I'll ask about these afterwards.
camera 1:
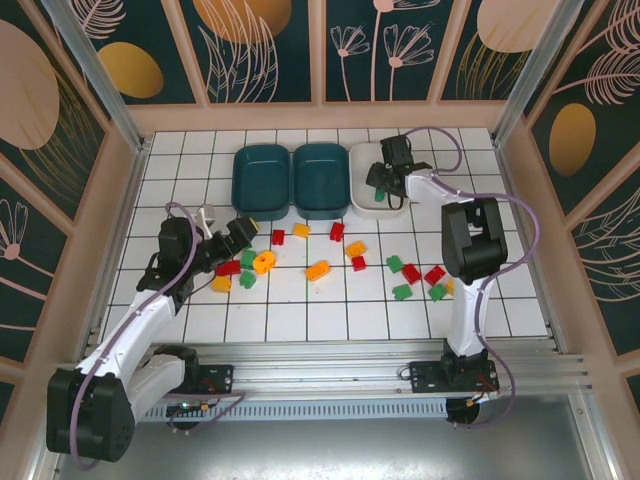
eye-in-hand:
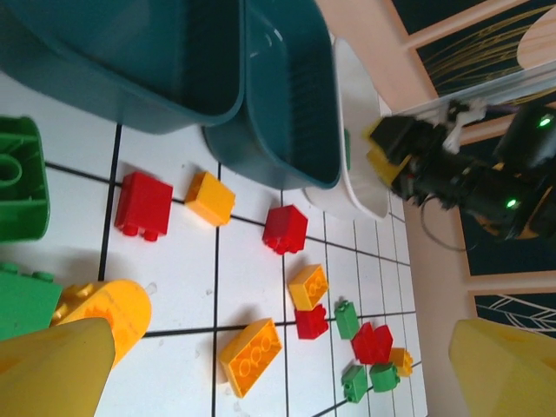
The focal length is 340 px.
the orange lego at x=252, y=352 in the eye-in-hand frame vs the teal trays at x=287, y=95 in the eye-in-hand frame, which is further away The teal trays.
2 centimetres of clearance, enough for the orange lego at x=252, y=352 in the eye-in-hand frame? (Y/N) N.
